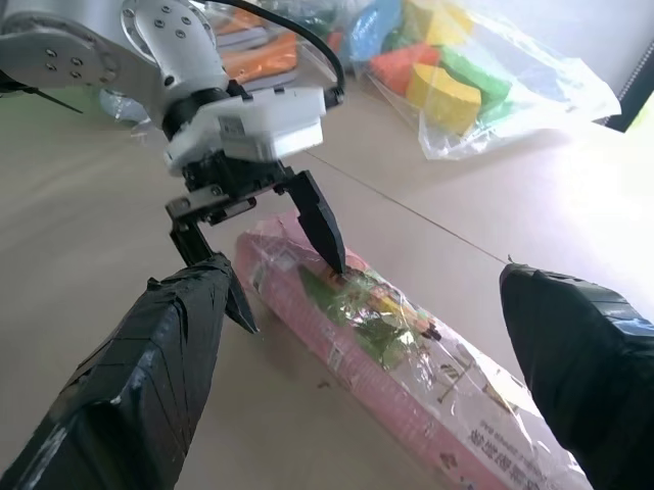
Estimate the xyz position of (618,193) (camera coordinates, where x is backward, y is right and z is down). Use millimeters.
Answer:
(-442, 331, -57)

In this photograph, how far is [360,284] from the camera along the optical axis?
0.860 ft

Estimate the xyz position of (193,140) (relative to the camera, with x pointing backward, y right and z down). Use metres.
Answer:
(-0.215, -0.068, -0.056)

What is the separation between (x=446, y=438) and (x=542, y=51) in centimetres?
51.8

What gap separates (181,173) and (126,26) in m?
0.082

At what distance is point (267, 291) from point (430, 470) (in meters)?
0.151

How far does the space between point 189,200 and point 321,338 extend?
11.7 cm

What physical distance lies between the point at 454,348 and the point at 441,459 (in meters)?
0.058

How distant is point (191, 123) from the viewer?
21.5 cm

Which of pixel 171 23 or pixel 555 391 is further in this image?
pixel 171 23

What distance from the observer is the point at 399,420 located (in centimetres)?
22.5

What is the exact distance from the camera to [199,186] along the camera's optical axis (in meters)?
0.231

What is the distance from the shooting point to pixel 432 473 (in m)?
0.220

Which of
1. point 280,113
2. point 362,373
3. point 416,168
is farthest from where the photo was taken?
point 416,168

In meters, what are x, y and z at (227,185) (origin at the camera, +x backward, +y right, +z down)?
(-0.225, -0.052, -0.033)

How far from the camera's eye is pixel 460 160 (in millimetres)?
470

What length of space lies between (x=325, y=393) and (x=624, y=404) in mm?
216

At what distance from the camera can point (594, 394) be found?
6.7 centimetres

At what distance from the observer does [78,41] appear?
21.3 cm

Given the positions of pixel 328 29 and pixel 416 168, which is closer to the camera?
pixel 416 168

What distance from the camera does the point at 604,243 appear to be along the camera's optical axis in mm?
383

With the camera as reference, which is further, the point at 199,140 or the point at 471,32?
the point at 471,32

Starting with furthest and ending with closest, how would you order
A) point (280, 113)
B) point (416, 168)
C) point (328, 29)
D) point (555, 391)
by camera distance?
1. point (328, 29)
2. point (416, 168)
3. point (280, 113)
4. point (555, 391)
